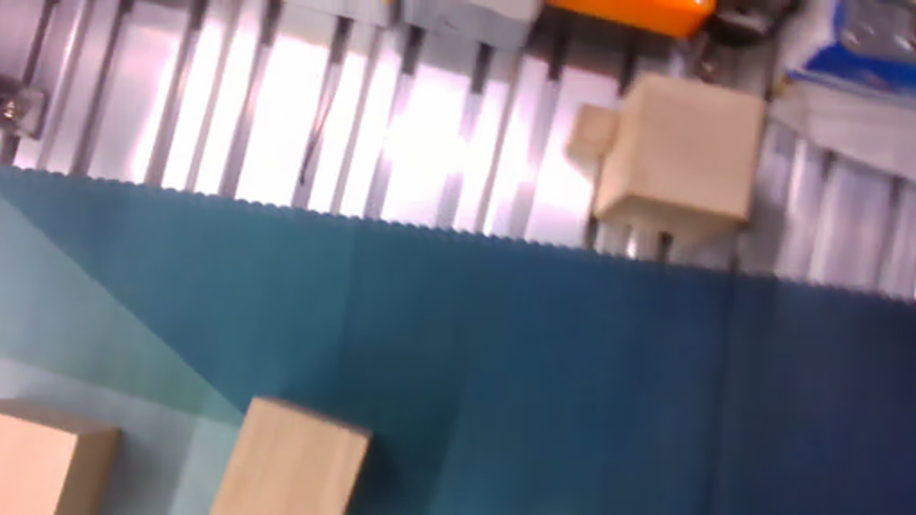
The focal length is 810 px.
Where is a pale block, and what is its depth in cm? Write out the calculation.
Location: (676, 178)
Endpoints: (666, 229), (701, 83)
Size in the image = √((701 - 666)² + (229 - 83)²) = 150 px
True size ≈ 7.5 cm
Depth = focal length × true size / size in the image = 810 × 7.5 / 150 = 40.5 cm
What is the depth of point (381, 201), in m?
0.445
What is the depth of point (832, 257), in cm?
44.8
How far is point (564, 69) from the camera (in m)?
0.451
